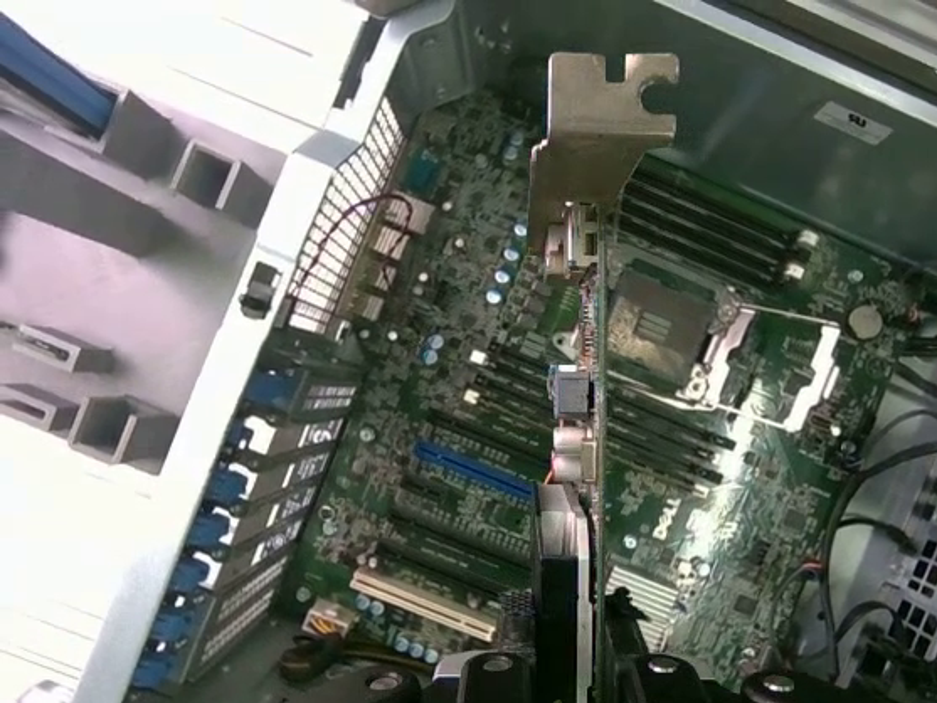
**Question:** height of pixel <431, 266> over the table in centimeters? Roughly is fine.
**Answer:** 2

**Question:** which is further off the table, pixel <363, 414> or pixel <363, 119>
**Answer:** pixel <363, 119>

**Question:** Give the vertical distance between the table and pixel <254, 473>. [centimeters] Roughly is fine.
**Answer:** 12

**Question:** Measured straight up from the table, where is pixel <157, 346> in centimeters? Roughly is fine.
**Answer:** 0

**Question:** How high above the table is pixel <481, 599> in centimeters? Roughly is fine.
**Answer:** 2

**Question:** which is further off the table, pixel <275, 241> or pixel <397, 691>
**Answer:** pixel <397, 691>

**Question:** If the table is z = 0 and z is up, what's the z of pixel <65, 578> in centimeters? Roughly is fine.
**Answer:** 0

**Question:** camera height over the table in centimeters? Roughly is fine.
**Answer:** 40

